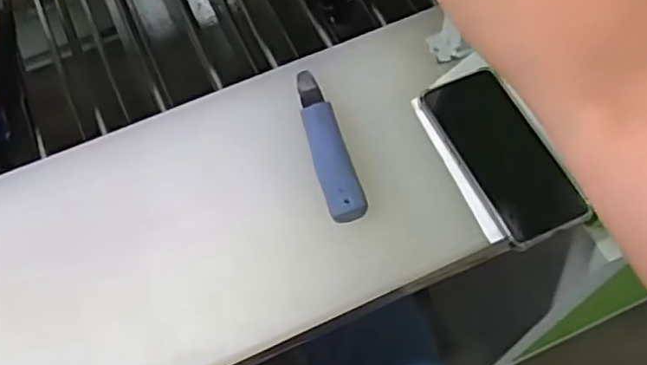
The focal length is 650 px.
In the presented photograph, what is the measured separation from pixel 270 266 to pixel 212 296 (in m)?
0.053

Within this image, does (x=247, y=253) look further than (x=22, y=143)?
No

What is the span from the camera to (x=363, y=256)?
53.9 centimetres

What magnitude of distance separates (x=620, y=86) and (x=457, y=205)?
0.285 meters

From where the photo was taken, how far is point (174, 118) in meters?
0.589

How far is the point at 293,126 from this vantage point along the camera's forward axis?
0.581 m

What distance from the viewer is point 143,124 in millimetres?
589

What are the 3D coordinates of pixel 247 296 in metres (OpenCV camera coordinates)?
(-0.062, 0.094, 0.527)

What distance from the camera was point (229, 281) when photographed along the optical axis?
53.3cm

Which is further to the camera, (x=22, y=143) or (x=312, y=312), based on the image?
(x=22, y=143)

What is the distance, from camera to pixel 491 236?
0.536 metres

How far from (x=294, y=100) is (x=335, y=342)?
0.863ft

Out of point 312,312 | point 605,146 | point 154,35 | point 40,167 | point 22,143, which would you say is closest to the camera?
point 605,146

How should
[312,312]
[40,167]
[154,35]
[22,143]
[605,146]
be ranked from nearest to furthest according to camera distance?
[605,146] → [312,312] → [40,167] → [22,143] → [154,35]

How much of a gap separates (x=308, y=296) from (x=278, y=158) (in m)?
0.128

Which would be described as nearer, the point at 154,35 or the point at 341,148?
the point at 341,148

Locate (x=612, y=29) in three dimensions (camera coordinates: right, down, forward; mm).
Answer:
(120, -63, 273)

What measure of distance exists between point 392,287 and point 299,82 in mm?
209

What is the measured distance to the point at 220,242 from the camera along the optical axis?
0.550 m

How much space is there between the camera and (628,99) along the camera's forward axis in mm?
271

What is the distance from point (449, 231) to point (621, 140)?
27.4 cm

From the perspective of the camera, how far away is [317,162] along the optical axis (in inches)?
22.07

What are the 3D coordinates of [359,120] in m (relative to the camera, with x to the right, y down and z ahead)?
(0.033, -0.057, 0.598)
